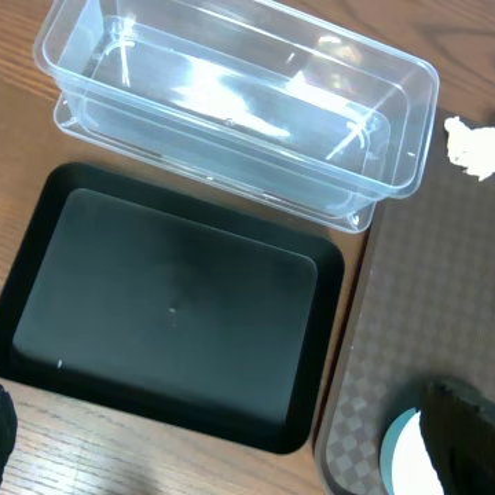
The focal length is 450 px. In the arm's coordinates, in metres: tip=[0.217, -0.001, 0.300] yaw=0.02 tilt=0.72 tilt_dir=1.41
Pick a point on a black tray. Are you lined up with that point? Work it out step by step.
Black tray: pixel (165, 311)
Spot straight below the gripper: (156, 370)
Error right in the image ≈ 0.006 m
Error up in the image ≈ 0.051 m
Image right, in the arm's axes = (cos(yaw), sin(yaw)) = (cos(0.02), sin(0.02)) = (1.000, 0.020)
Image up, in the arm's axes = (-sin(yaw), cos(yaw)) = (-0.020, 1.000)
Move = error right × image right + error up × image up = 0.006 × (1.000, 0.020) + 0.051 × (-0.020, 1.000) = (0.005, 0.051) m
Target = tip + move = (0.217, -0.001) + (0.005, 0.051) = (0.222, 0.050) m
Length of the move = √(0.005² + 0.051²) = 0.051 m
Lined up (within 0.02 m)? 0.051 ≥ 0.02, so no
